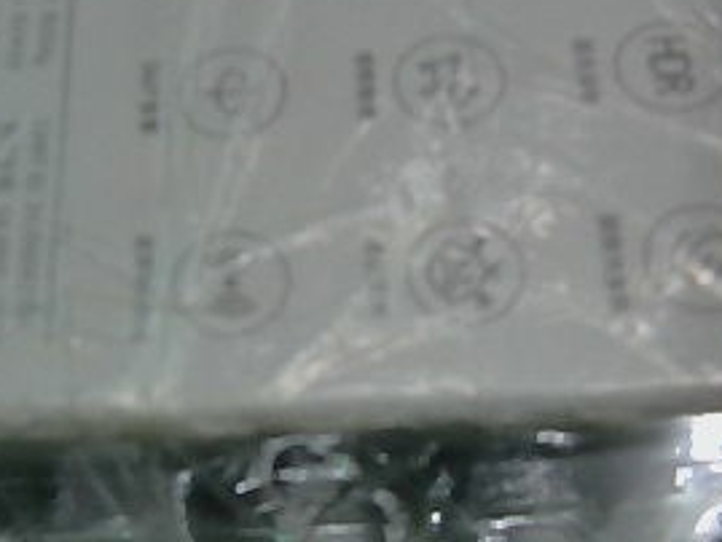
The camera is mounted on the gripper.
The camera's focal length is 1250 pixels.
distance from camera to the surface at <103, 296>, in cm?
Around 10.4 cm.
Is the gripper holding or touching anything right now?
No gripper fingers are visible in the photo, so I can't see it holding or touching anything.
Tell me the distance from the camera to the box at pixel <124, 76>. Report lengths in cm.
Around 11.5 cm.
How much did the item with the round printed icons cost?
I can't tell the price from this photo.
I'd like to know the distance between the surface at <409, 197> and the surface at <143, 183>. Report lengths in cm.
Around 2.3 cm.
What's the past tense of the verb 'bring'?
brought
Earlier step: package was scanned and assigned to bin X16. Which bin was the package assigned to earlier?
It was assigned to bin X16.
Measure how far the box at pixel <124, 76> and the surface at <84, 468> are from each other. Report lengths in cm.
Around 3.6 cm.
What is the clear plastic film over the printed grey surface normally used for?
wrapping and protecting goods
